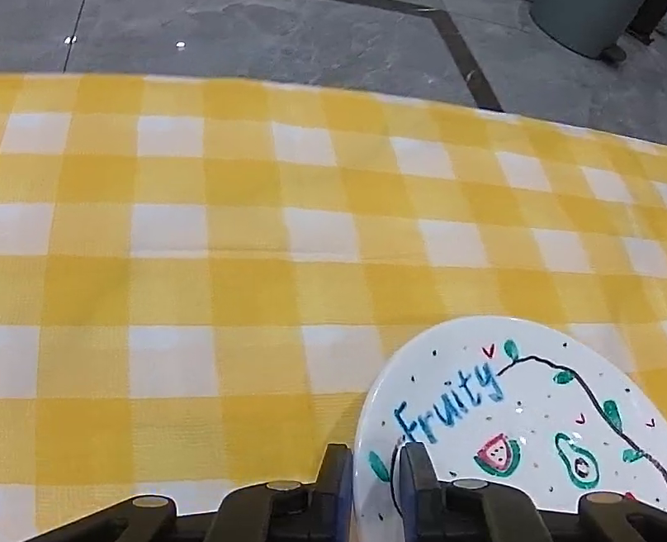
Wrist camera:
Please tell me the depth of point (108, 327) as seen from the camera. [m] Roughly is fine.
Its depth is about 0.21 m.

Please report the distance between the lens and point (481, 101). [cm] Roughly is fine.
Approximately 112 cm.

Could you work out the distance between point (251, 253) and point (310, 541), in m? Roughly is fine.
0.16 m or so.

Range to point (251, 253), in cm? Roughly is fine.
Looks like 24 cm.

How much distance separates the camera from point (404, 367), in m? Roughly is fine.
The depth is 0.19 m.

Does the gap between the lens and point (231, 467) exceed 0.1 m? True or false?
True

